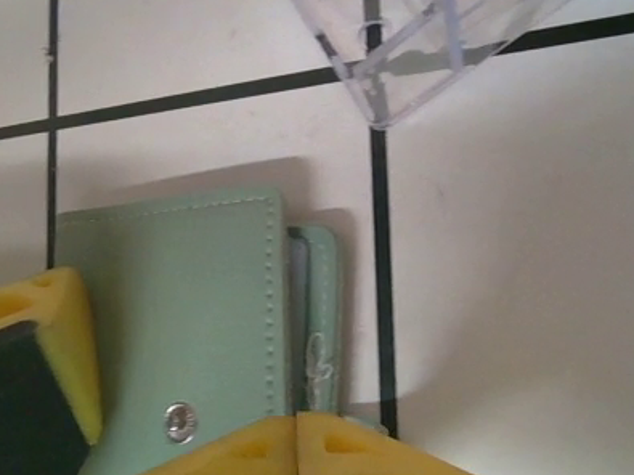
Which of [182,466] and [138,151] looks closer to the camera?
[182,466]

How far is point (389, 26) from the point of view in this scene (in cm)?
14.1

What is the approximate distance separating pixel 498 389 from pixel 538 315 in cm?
1.7

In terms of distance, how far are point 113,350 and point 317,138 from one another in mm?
69

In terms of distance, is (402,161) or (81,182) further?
(81,182)

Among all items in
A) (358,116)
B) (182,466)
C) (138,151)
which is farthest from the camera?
(138,151)

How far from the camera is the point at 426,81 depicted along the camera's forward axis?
0.450ft

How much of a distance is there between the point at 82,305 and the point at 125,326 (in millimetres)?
12

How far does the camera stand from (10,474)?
118 mm

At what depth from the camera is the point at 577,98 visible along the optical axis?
0.412 feet

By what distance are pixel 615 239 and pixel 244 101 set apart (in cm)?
8.8

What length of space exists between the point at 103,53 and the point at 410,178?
3.82 inches

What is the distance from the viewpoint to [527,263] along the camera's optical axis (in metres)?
0.128

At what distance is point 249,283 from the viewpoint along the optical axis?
0.135 meters

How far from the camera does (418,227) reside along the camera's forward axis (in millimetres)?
137

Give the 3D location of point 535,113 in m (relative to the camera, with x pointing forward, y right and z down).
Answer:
(0.129, 0.044, -0.025)

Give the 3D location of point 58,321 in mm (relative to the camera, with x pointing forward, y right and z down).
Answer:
(127, -53, 17)

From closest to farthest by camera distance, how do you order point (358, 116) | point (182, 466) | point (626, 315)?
point (182, 466) < point (626, 315) < point (358, 116)

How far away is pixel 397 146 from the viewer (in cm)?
14.0

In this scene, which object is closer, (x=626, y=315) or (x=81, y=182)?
(x=626, y=315)

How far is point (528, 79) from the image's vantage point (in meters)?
0.129

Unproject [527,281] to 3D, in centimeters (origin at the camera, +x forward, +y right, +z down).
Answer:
(12.8, 4.2, 0.9)
